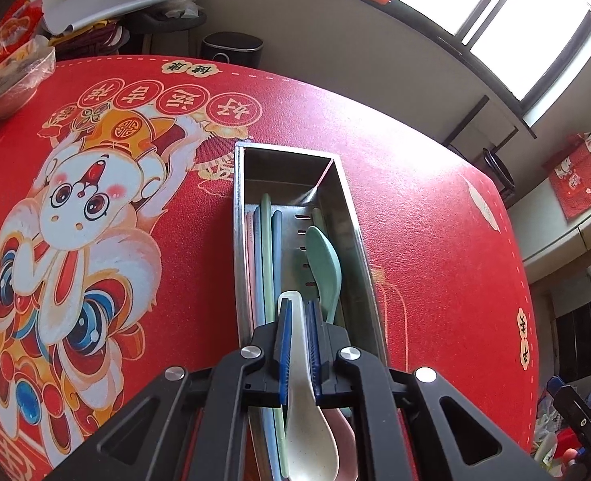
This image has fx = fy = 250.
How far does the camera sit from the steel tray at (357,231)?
185 millimeters.

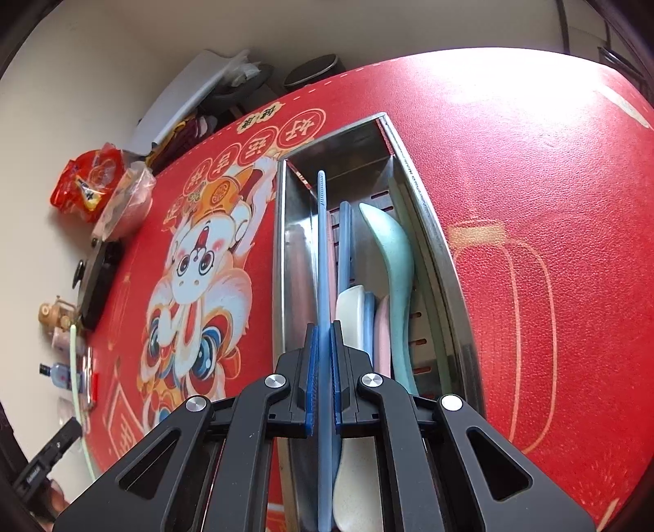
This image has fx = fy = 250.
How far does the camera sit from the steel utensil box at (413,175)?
126 millimeters.

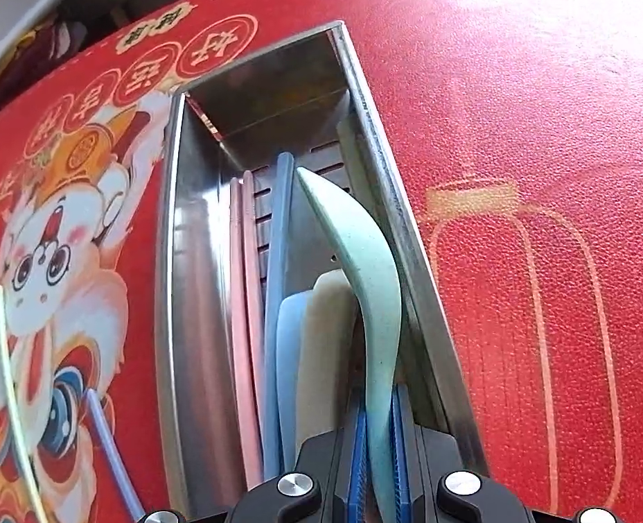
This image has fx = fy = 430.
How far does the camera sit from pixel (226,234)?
198 millimeters.

